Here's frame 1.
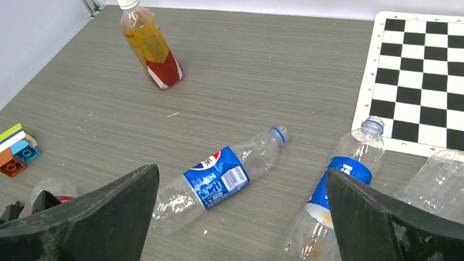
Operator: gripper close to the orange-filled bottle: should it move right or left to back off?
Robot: Right
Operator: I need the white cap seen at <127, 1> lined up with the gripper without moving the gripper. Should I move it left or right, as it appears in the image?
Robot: Right
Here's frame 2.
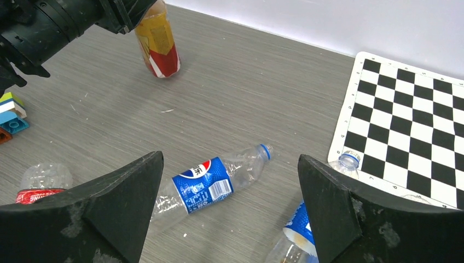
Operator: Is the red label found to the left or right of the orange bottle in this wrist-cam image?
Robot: Left
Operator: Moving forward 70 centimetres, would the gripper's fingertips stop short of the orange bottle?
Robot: No
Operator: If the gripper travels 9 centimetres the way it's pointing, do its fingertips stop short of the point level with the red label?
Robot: No
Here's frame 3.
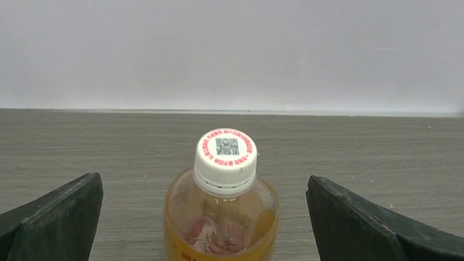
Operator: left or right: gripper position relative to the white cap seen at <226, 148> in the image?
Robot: Left
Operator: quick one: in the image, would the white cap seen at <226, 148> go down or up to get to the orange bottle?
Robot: Down
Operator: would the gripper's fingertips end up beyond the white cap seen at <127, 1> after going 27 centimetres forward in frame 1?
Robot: No
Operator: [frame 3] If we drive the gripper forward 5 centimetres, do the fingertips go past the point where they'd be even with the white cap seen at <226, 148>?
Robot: Yes
